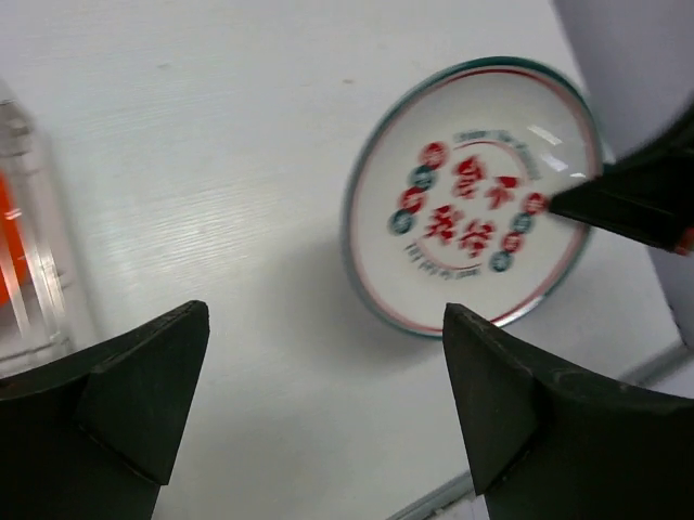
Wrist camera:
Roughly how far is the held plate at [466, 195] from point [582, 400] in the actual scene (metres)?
around 0.261 metres

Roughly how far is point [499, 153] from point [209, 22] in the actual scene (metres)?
around 0.354 metres

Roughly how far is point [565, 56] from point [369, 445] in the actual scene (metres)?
around 0.620 metres

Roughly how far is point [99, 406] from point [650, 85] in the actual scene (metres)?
around 0.787 metres

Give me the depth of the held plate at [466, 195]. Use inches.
around 12.2 inches

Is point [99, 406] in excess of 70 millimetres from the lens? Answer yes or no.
yes

